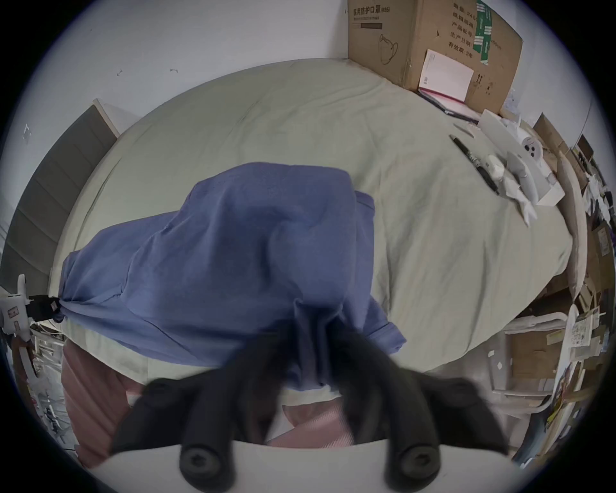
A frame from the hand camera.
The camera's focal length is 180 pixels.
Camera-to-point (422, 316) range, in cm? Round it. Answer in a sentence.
It's roughly 13 centimetres from the lens.
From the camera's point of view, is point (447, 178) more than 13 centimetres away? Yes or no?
yes
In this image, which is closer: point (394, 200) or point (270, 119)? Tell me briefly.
Going with point (394, 200).
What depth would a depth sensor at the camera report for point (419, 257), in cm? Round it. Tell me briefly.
Estimated at 15 centimetres.
